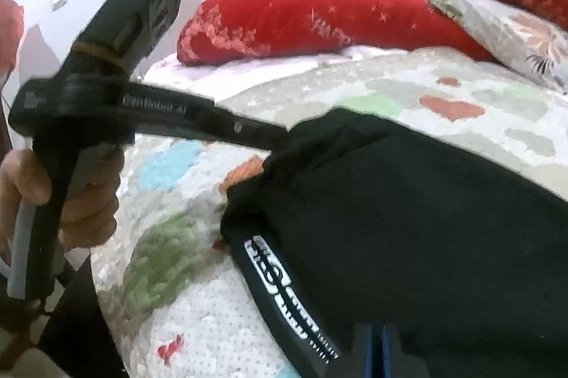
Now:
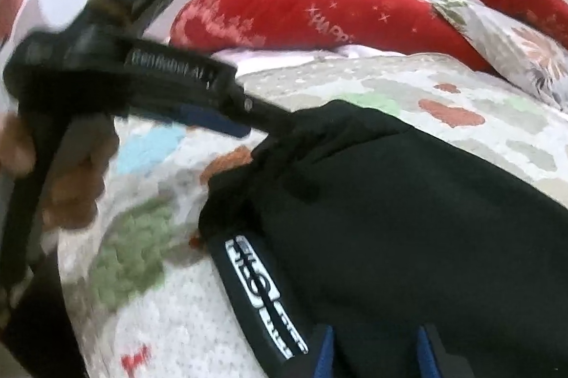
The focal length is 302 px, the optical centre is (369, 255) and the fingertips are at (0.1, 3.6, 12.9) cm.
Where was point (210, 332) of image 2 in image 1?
[234, 319]
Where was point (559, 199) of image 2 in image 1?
[556, 184]
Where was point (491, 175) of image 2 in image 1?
[481, 169]
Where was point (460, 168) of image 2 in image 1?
[451, 166]
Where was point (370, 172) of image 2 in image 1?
[365, 176]
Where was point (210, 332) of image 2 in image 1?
[235, 319]
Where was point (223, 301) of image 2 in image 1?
[244, 291]
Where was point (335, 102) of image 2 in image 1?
[334, 111]
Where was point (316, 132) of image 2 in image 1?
[314, 143]
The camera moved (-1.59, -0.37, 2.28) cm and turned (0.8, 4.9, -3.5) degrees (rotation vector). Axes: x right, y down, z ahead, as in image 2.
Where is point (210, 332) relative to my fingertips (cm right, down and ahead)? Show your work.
Same point in image 1: (234, 319)
Lens distortion: too large to triangulate
Estimated depth ≈ 12.9 cm
Right of the camera ≈ -7.8 cm
Down from the camera ≈ 3.7 cm
Offset = (right, down, depth) − fingertips = (-7.8, 3.7, 12.9) − (0.1, 3.6, 12.9) = (-7.9, 0.1, 0.0) cm
Would closing now pinch that exact spot? no
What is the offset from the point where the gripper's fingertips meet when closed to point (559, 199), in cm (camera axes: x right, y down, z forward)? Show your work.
Same point in image 1: (556, 184)
Lens distortion: large, but it has little effect on this depth
With the camera's turn undone = (556, 184) rotated by (-0.8, -4.9, 3.5) degrees = (525, 202)
Disparity in x = 525 − 559 = -34 px
Pixels from centre = 525 − 369 = 156 px
Depth = (focal length × move right − pixels from centre × move ahead) ÷ disparity = (302 × (-1.59) − 156 × 2.28) ÷ (-34) = (-480.18 − 355.68) ÷ (-34) = -835.86 ÷ (-34) = 24.6 cm
Right of the camera ≈ 18.3 cm
Down from the camera ≈ -5.4 cm
Offset = (right, down, depth) − fingertips = (18.3, -5.4, 24.6) − (0.1, 3.6, 12.9) = (18.2, -9.0, 11.7) cm
Would closing now pinch that exact spot? no
